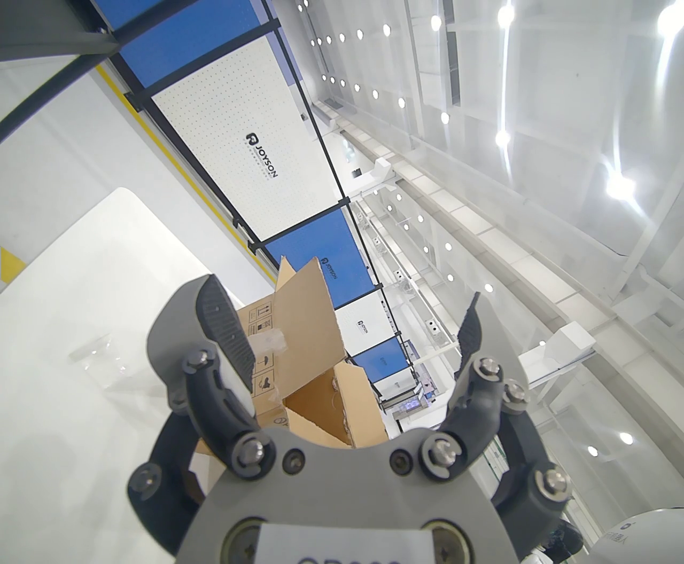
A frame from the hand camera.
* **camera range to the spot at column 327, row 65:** 845.1 centimeters.
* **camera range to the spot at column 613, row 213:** 374.2 centimeters.
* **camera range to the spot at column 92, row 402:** 26.8 centimeters.
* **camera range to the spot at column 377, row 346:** 456.9 centimeters.
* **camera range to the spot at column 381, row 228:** 827.6 centimeters.
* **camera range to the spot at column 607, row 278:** 424.3 centimeters.
